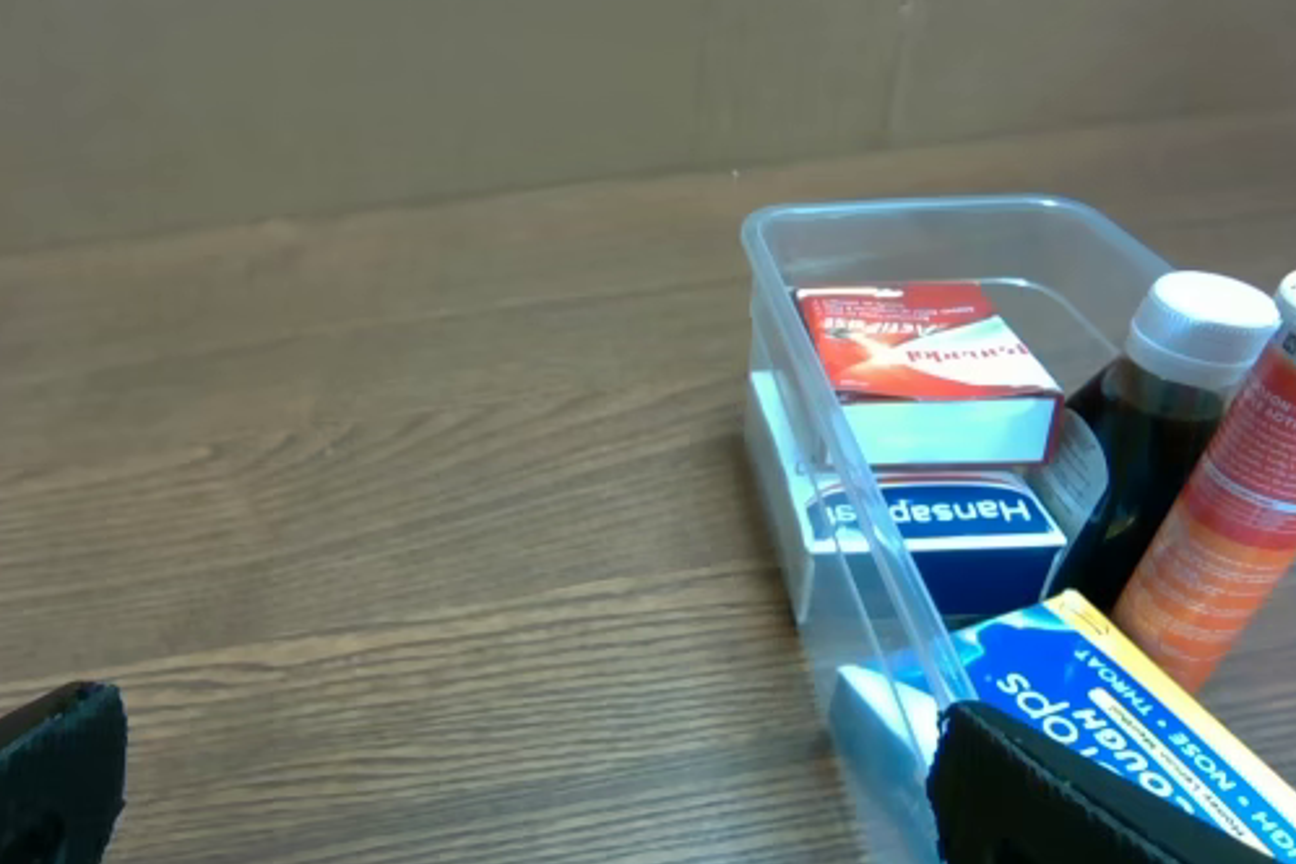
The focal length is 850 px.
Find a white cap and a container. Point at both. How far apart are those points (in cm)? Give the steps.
White cap: pixel (1203, 326), depth ≈ 22.3 cm
Container: pixel (1063, 271), depth ≈ 31.9 cm
Offset in the image plane ≈ 4.0 cm
Depth offset = 31.9 - 22.3 = 9.6 cm
Distance = √(offset in the image plane² + depth offset²) = √(4.0² + 9.6²) = 10.4 cm
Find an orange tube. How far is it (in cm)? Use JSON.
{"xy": [1271, 480], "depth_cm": 20.1}
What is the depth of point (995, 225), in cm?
32.5
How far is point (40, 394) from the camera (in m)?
0.432
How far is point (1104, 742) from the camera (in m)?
0.214
